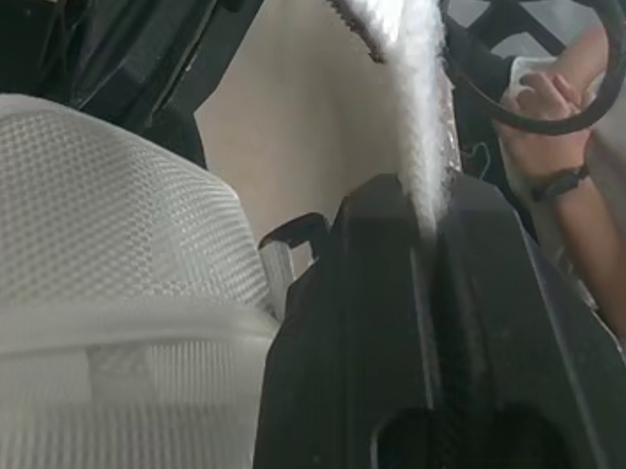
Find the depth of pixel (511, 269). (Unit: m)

0.068 m.

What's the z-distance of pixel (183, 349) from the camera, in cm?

10.0 cm.

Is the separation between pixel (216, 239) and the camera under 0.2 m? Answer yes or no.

Yes.

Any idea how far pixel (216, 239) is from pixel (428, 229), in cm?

5.1 cm.

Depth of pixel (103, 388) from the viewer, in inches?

3.6 in.

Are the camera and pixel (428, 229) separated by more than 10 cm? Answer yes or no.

No.

